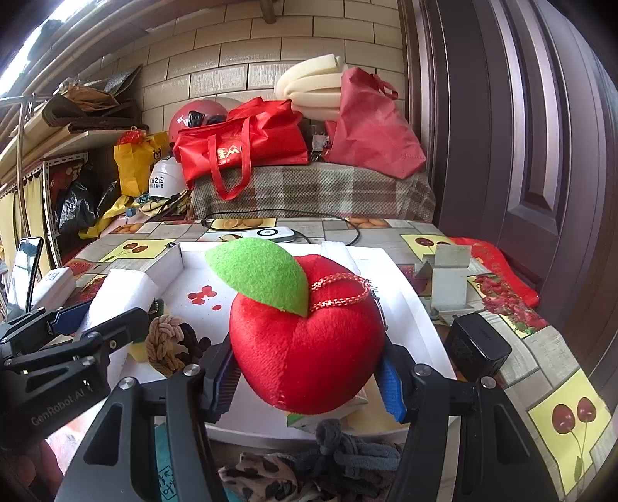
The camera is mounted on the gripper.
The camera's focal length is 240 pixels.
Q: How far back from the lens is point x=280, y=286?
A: Maybe 8.4 cm.
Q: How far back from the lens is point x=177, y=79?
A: Maybe 73.3 cm.
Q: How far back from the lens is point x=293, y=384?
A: Maybe 7.1 cm.
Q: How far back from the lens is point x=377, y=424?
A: Maybe 13.4 cm.
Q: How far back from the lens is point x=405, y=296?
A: Maybe 24.9 cm.
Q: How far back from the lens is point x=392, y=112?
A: Maybe 55.3 cm.
